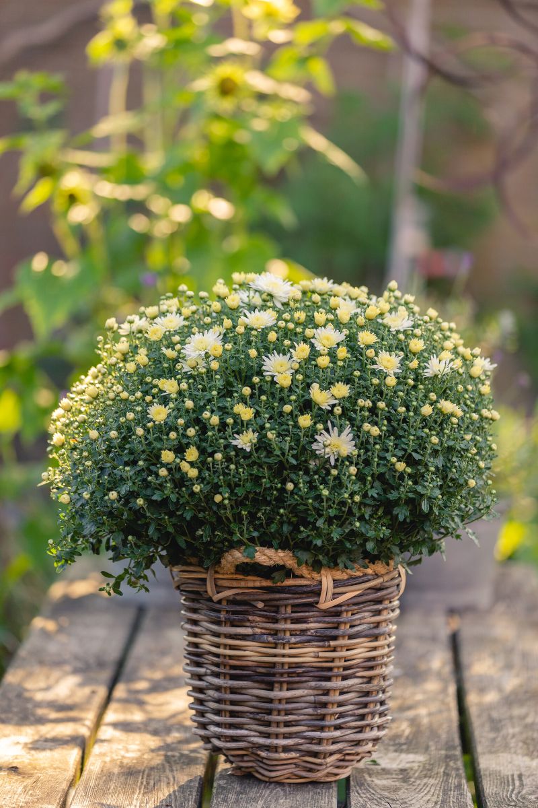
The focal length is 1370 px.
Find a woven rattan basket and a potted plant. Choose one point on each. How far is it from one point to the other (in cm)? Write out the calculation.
Woven rattan basket: pixel (288, 664), depth ≈ 128.0 cm
Potted plant: pixel (278, 495), depth ≈ 124.0 cm
Offset in the image plane ≈ 16.1 cm
Depth offset = 128.0 - 124.0 = 4.0 cm
Total distance = √(offset in the image plane² + depth offset²) = √(16.1² + 4.0²) = 16.6 cm
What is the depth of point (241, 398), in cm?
123.3
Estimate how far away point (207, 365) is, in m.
1.25
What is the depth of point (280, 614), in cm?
127.2
